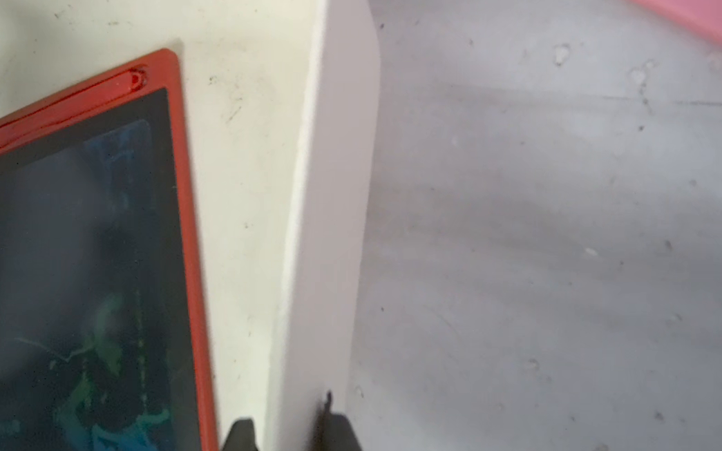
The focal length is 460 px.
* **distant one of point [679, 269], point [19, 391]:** Point [19, 391].
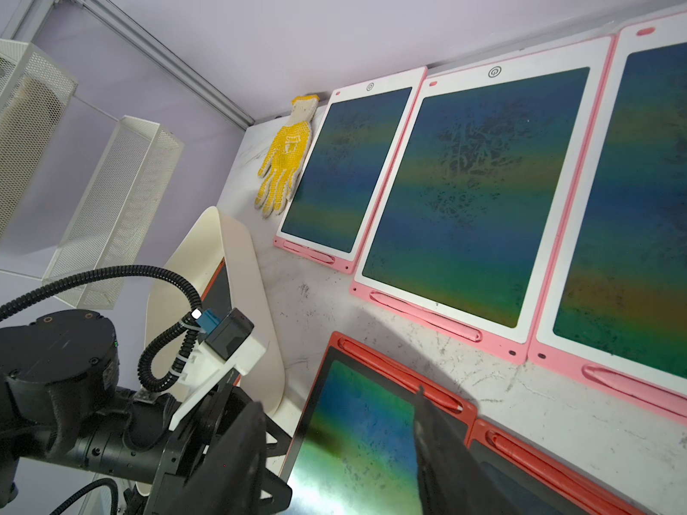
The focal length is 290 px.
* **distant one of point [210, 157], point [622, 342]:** Point [210, 157].
